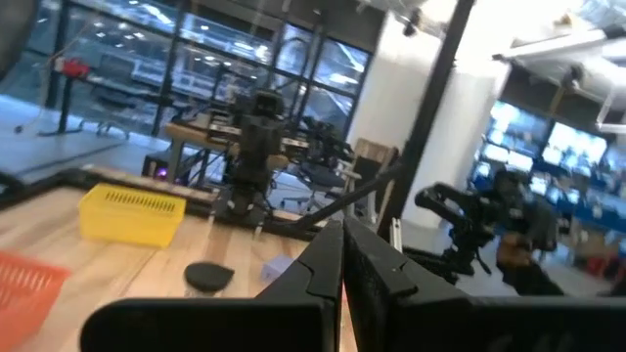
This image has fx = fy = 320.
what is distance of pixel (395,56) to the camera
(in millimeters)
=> 4150
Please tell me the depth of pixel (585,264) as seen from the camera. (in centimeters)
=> 433.3
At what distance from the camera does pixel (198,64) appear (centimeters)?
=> 382.3
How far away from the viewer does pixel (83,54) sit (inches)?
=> 146.3
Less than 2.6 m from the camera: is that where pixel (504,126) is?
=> Nope.
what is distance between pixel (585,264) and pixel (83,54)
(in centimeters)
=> 703.7
